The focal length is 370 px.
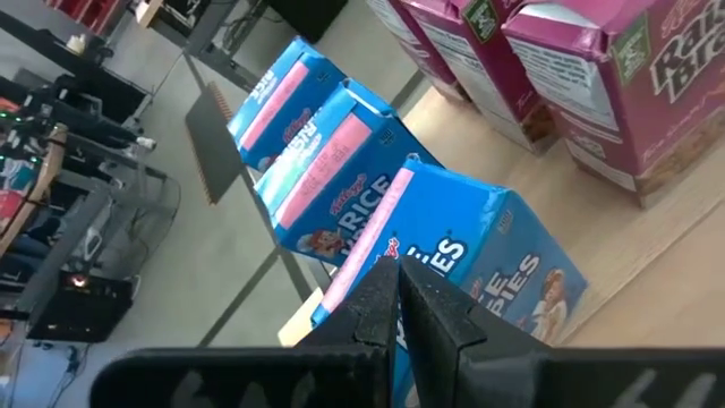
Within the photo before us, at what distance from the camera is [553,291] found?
0.160 m

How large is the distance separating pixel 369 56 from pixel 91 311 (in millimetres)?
2754

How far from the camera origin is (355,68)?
2088 millimetres

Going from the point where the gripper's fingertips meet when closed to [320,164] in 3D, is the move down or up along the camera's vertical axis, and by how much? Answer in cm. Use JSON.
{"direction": "up", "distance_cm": 3.7}

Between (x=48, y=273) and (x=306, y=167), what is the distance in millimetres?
3665

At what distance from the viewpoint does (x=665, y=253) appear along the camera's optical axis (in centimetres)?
17.6

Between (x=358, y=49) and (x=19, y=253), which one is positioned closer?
(x=358, y=49)

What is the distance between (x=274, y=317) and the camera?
1783 mm

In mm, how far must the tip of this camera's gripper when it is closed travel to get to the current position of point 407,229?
19

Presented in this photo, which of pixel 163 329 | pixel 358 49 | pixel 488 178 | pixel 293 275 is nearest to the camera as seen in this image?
pixel 488 178

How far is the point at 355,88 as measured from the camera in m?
0.163

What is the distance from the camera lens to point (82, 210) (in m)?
2.746

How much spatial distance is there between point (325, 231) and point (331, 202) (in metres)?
0.016

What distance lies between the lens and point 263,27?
10.139ft

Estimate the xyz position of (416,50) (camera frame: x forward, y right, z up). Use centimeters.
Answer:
(22.2, 3.1, 9.5)

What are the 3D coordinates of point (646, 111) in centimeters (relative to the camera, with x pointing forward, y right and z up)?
(12.5, 9.6, 3.3)

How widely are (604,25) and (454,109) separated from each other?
18.4cm

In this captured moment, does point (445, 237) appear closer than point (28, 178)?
Yes

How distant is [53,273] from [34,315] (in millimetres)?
317

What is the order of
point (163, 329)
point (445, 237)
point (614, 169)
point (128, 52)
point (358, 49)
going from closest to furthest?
point (445, 237)
point (614, 169)
point (358, 49)
point (163, 329)
point (128, 52)

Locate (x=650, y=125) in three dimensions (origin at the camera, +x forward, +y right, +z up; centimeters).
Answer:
(13.1, 10.3, 3.0)

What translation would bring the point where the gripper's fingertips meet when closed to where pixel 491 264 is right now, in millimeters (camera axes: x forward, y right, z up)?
(9, 30, 1)

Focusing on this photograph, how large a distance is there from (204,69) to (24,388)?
3369 millimetres

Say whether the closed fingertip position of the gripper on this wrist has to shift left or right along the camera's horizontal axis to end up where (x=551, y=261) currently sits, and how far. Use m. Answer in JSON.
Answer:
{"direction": "right", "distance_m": 0.064}

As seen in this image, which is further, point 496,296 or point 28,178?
point 28,178

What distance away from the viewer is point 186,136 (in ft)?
10.854

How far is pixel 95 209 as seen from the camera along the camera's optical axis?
2.778 meters
